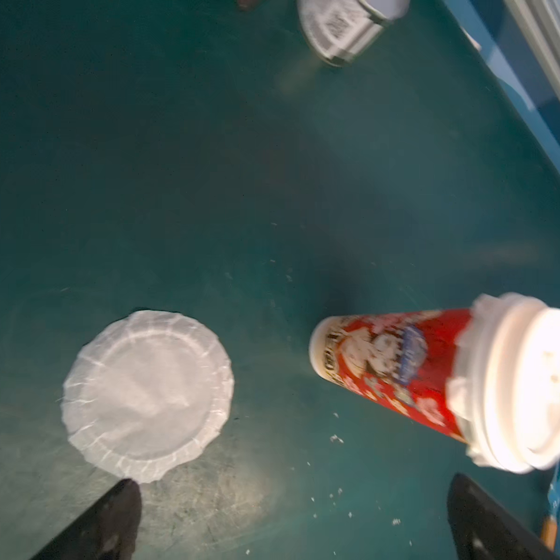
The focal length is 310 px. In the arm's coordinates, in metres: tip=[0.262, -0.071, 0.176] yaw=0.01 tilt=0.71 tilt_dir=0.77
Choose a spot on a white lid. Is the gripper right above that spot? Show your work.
White lid: pixel (148, 386)
Where the gripper would land: (179, 373)
Gap right in the picture ≈ -0.021 m
Gap up in the picture ≈ -0.006 m
Picture right, in the arm's axes = (cos(yaw), sin(yaw)) = (cos(0.01), sin(0.01)) = (1.000, 0.010)
Picture up, in the arm's axes = (-sin(yaw), cos(yaw)) = (-0.010, 1.000)
Move = gap right × picture right + gap up × picture up = -0.021 × (1.000, 0.010) + (-0.006) × (-0.010, 1.000) = (-0.021, -0.006) m
New position = tip + move = (0.262, -0.071) + (-0.021, -0.006) = (0.241, -0.077) m
Distance to move = √((-0.021)² + (-0.006)²) = 0.022 m
Lined up (within 0.02 m)? 0.022 ≥ 0.02, so no
